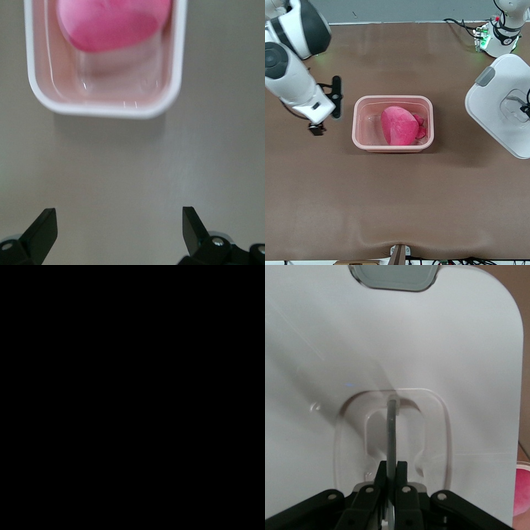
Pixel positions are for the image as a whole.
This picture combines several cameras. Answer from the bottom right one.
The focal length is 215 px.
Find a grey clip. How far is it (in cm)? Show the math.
Position in the image: (394, 274)
Opposite edges: (355, 278), (435, 278)
Size in the image = 435 − 355 = 80 px
Physical size ≈ 5.9 cm
Depth = focal length × physical size ÷ size in the image = 215 × 5.9 ÷ 80 = 15.9 cm
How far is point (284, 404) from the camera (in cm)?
16.0
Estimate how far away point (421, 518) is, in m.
0.088
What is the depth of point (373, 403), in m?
0.173
